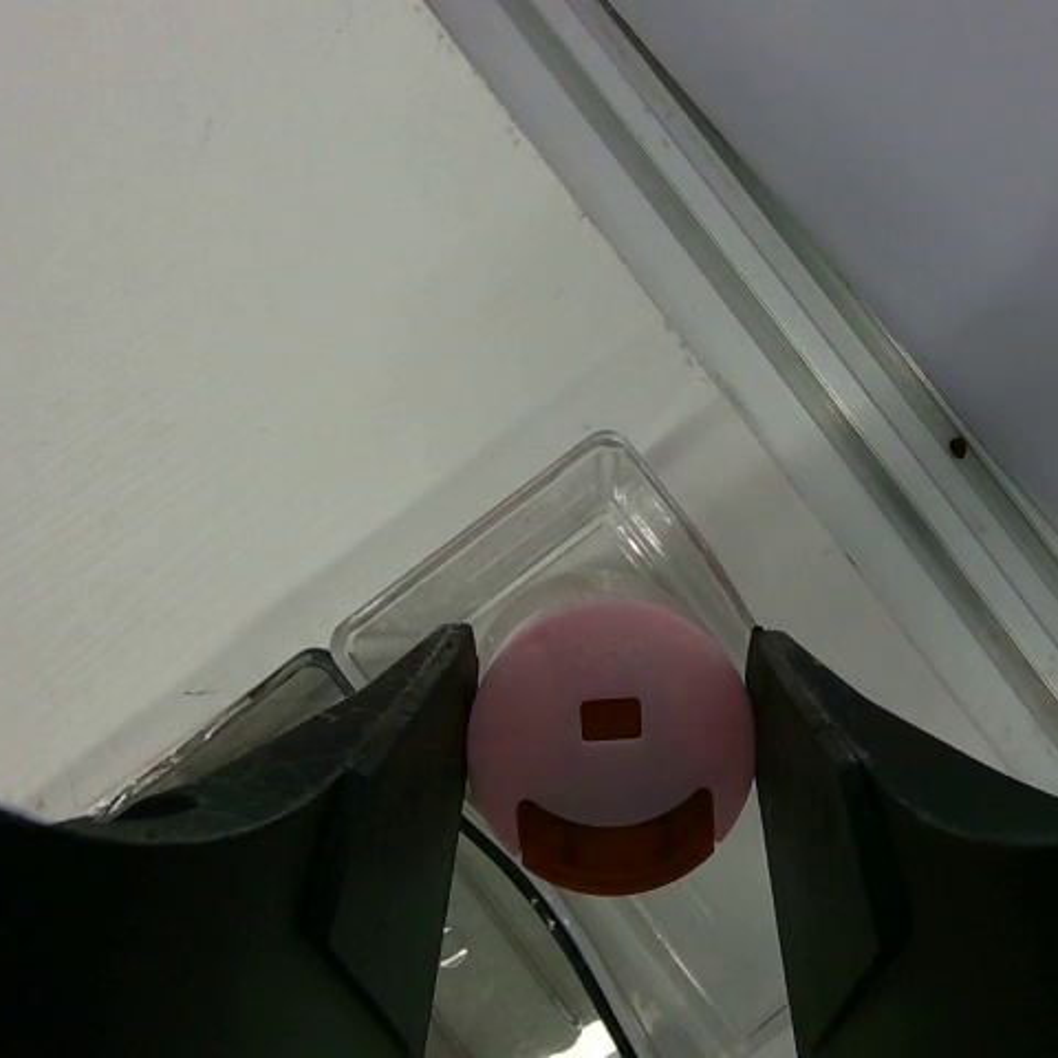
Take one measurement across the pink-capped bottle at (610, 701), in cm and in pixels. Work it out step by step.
Actual size ≈ 4.4 cm
Opposite edges: (610, 598), (610, 893)
Size in the image = 893 - 598 = 295 px
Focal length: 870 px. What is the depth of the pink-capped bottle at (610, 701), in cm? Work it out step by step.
Distance from the camera = focal length × actual size / size in the image = 870 × 4.4 / 295 = 13.0 cm
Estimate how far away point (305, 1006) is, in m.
0.07
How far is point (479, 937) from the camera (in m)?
0.24
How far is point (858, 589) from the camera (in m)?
0.25
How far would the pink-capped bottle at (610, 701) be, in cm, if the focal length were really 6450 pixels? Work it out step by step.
Distance from the camera = focal length × actual size / size in the image = 6450 × 4.4 / 295 = 96.2 cm
